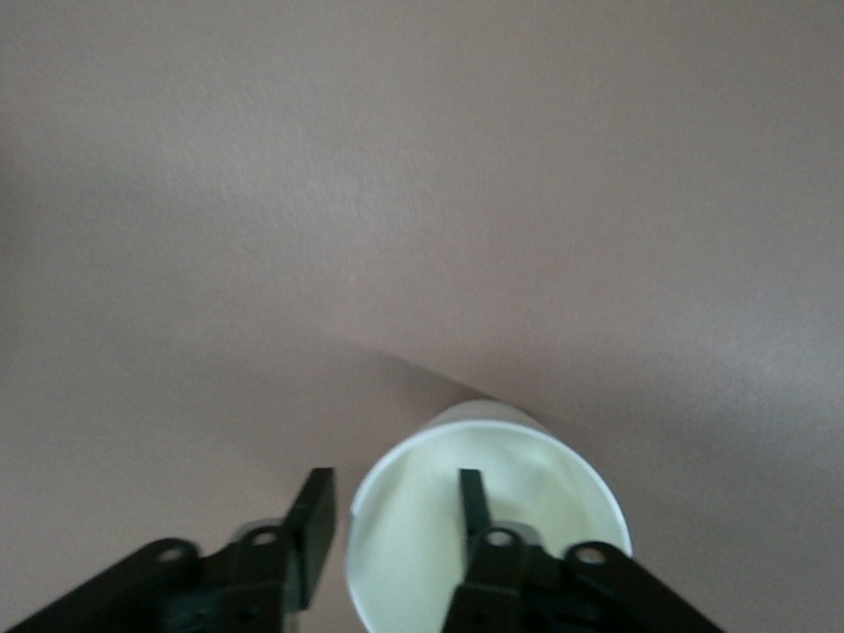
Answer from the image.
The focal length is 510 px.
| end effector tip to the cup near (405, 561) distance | 0.6 inches |
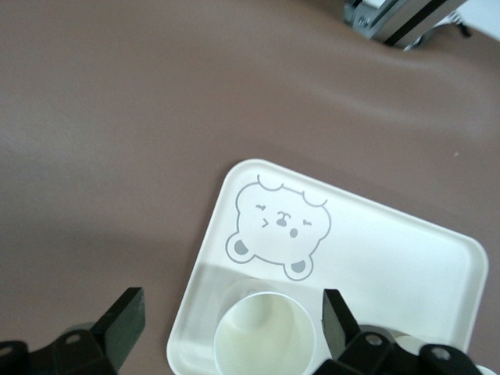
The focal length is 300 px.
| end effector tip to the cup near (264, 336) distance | 5.5 inches |
